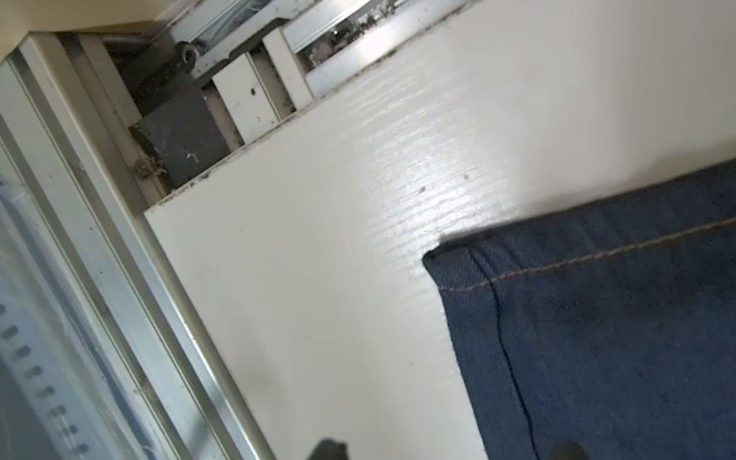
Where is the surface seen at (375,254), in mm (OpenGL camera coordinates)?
(4, -7, -175)

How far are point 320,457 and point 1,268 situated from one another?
0.239 metres

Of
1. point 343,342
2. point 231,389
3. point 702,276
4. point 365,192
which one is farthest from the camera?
point 231,389

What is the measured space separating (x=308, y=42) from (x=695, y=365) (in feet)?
0.537

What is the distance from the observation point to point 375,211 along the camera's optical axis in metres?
0.170

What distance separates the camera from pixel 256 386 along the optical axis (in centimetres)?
22.3

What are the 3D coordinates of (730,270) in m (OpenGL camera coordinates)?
(0.098, -0.010, -0.118)

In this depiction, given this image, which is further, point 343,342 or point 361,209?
point 343,342

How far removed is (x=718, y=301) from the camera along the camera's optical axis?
0.121 m

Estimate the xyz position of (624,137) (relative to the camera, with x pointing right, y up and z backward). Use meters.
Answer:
(0.073, 0.025, -0.126)

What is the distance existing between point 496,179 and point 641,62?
5.2 cm

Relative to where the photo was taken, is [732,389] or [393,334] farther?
[393,334]

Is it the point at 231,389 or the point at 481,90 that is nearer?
the point at 481,90

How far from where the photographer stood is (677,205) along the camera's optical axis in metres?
0.122

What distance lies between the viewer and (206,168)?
0.222 m

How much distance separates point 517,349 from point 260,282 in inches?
4.08

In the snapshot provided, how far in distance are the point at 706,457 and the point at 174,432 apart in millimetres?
222

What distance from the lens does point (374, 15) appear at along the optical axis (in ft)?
0.557

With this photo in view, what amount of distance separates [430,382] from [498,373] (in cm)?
2.9

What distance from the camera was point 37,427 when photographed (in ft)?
0.965

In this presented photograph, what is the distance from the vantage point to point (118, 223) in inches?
8.87

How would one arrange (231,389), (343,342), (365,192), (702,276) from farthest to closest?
(231,389) > (343,342) > (365,192) > (702,276)

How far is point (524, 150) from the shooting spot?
0.140 m
